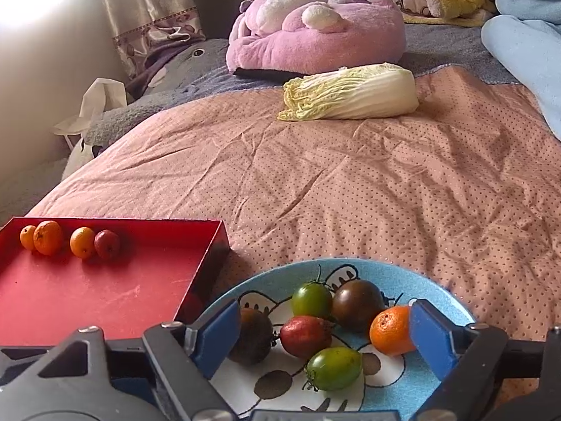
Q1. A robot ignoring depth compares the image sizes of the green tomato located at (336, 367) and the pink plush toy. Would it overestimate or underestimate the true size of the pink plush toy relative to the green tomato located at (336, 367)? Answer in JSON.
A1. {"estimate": "underestimate"}

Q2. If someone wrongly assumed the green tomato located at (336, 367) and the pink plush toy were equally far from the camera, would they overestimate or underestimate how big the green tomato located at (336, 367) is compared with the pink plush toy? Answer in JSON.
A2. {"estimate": "overestimate"}

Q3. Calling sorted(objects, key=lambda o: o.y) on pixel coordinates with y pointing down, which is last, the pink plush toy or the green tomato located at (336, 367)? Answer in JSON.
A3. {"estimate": "the green tomato"}

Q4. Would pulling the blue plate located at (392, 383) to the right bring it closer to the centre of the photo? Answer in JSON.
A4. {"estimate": "no"}

